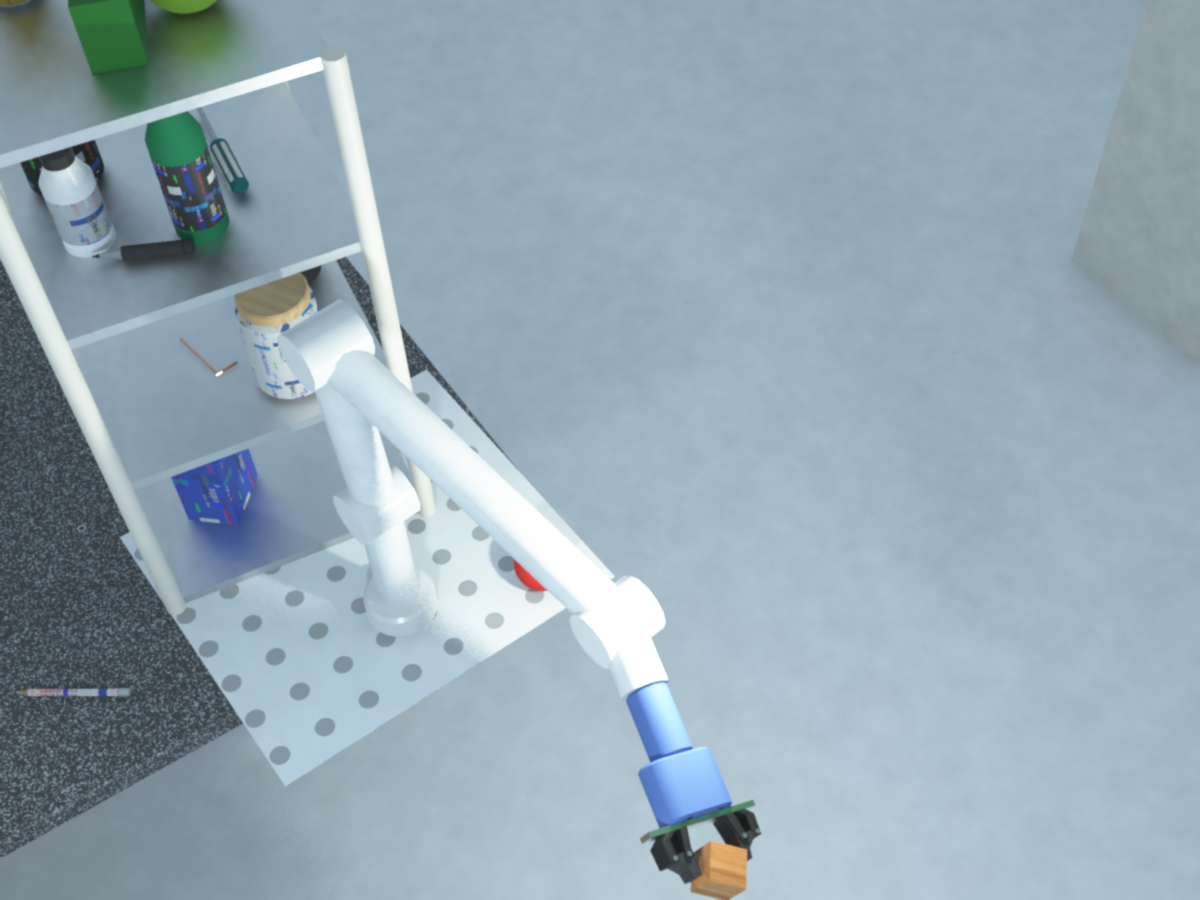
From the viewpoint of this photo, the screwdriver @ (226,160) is 4.9 ft away.
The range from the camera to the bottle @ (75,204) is 4.6 ft.
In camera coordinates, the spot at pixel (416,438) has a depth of 4.5 ft.
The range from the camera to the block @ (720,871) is 4.3 ft.
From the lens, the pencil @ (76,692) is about 5.4 ft away.
